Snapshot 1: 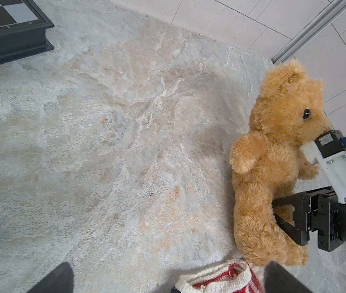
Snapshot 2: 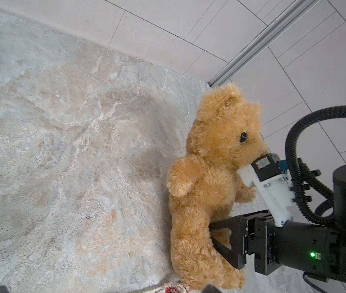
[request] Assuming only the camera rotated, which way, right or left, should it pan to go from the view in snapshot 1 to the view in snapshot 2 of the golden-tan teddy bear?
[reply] Right.
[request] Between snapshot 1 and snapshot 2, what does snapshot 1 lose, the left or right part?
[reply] Right.
